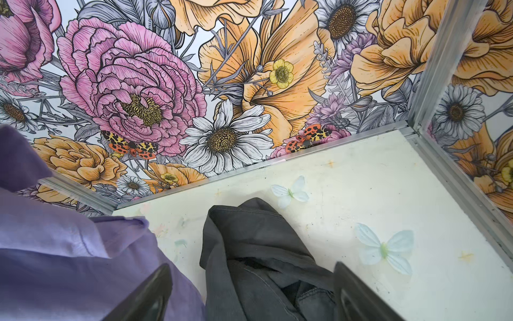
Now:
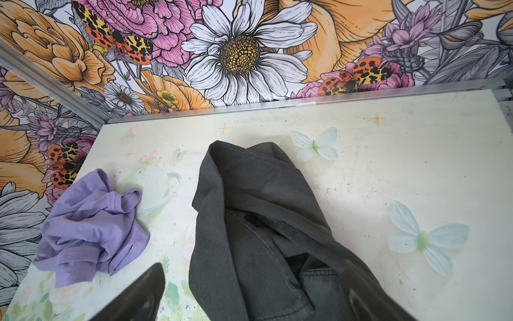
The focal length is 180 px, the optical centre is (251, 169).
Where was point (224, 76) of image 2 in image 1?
[213, 155]
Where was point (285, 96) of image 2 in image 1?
[262, 159]
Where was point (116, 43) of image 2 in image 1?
[130, 149]
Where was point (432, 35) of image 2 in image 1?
[345, 107]
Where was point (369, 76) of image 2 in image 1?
[317, 135]
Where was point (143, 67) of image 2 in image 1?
[150, 160]
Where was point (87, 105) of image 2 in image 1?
[100, 197]
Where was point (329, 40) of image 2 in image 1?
[281, 120]
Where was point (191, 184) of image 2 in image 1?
[196, 246]
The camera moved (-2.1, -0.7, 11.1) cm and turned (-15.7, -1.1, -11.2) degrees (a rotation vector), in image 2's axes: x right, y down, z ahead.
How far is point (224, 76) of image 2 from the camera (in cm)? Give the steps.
Match in image 1: (213, 155)
Lens distortion: small, but non-square pixels can throw off triangulation
Estimated depth ~ 47.7 cm
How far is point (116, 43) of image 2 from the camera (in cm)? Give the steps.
Match in image 1: (130, 149)
Lens distortion: small, but non-square pixels can throw off triangulation
Estimated depth ~ 43.9 cm
